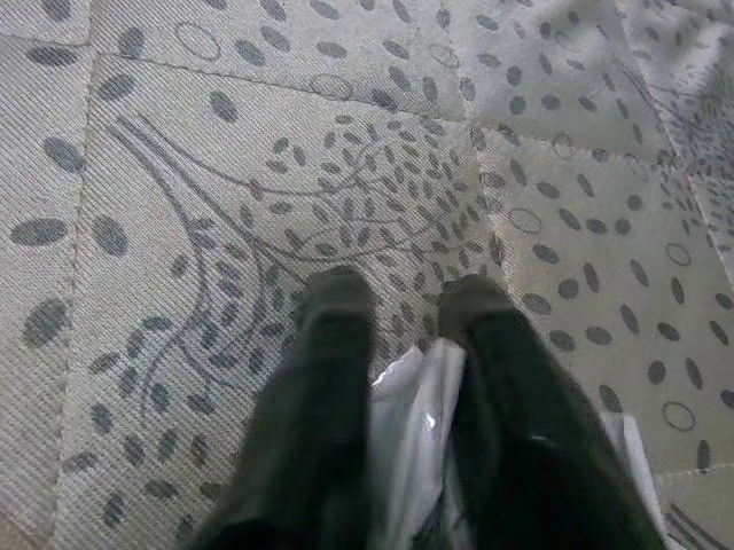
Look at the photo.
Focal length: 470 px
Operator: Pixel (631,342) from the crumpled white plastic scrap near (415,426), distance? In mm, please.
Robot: ~79 millimetres.
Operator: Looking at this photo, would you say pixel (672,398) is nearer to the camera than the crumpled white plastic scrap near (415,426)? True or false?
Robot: False.
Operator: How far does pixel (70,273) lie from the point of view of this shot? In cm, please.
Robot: ~8.3 centimetres.
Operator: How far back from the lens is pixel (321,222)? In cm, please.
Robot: ~10.5 centimetres.
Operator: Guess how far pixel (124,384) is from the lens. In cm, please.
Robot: ~7.9 centimetres.
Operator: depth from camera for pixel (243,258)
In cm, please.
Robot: ~9.5 centimetres.
